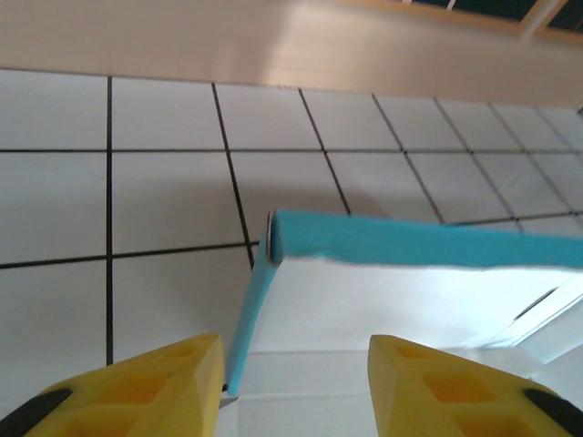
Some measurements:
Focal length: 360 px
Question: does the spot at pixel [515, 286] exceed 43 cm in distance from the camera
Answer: no

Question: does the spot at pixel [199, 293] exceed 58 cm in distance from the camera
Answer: no

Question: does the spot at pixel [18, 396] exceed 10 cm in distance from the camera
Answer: yes

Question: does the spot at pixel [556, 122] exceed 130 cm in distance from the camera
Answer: no

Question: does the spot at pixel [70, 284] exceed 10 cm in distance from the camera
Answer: yes

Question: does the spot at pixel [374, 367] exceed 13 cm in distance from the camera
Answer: no

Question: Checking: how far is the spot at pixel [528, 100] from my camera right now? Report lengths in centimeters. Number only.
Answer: 54.5

